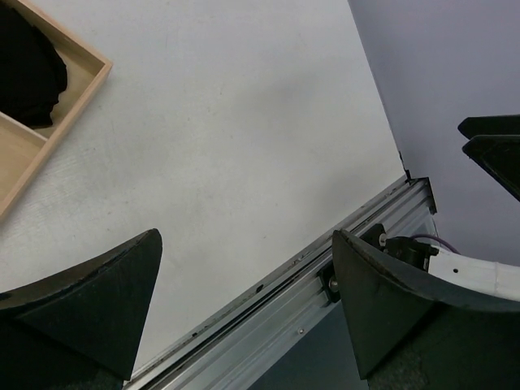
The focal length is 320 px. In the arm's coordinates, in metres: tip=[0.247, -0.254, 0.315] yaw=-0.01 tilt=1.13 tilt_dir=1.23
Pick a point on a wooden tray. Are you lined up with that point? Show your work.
Wooden tray: pixel (26, 148)
Going straight down, the gripper lands at: (120, 238)
Gap right in the picture ≈ -0.105 m
Gap up in the picture ≈ 0.096 m
Picture right, in the arm's axes = (cos(yaw), sin(yaw)) = (cos(-0.01), sin(-0.01)) = (1.000, -0.010)
Picture up, in the arm's axes = (-sin(yaw), cos(yaw)) = (0.010, 1.000)
Move = gap right × picture right + gap up × picture up = -0.105 × (1.000, -0.010) + 0.096 × (0.010, 1.000) = (-0.104, 0.097) m
Target = tip + move = (0.247, -0.254) + (-0.104, 0.097) = (0.143, -0.157) m
Length of the move = √((-0.104)² + 0.097²) = 0.142 m
Lined up (within 0.02 m)? 0.142 ≥ 0.02, so no
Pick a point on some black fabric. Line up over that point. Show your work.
Black fabric: pixel (33, 71)
Going straight down, the gripper lands at: (120, 238)
Gap right in the picture ≈ -0.104 m
Gap up in the picture ≈ 0.165 m
Picture right, in the arm's axes = (cos(yaw), sin(yaw)) = (cos(-0.01), sin(-0.01)) = (1.000, -0.010)
Picture up, in the arm's axes = (-sin(yaw), cos(yaw)) = (0.010, 1.000)
Move = gap right × picture right + gap up × picture up = -0.104 × (1.000, -0.010) + 0.165 × (0.010, 1.000) = (-0.102, 0.166) m
Target = tip + move = (0.247, -0.254) + (-0.102, 0.166) = (0.145, -0.088) m
Length of the move = √((-0.102)² + 0.166²) = 0.195 m
Lined up before moving (within 0.02 m)? 0.195 ≥ 0.02, so no
